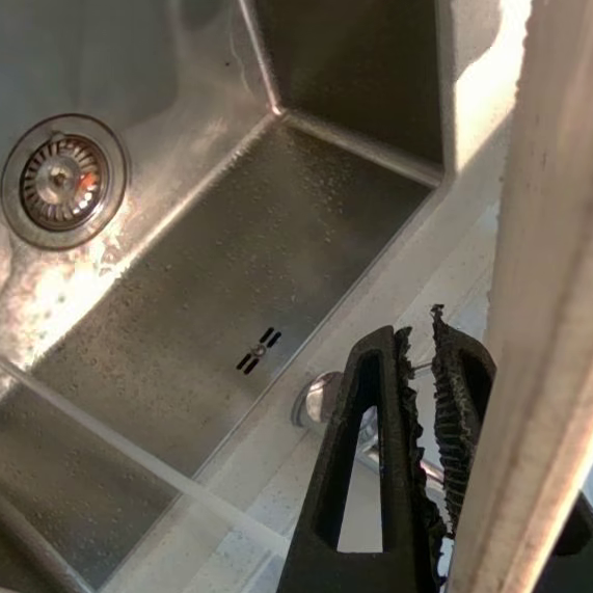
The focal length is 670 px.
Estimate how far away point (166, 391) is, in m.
0.590
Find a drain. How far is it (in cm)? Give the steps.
Position in the image: (63, 174)
Endpoints: (63, 115), (63, 248)
Size in pixels = 248 - 115 = 133 px
Actual size: about 11.2 cm
Depth = focal length * actual size / size in pixels = 670 * 11.2 / 133 = 56.4 cm
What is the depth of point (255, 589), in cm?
59.7
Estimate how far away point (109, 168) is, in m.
0.586
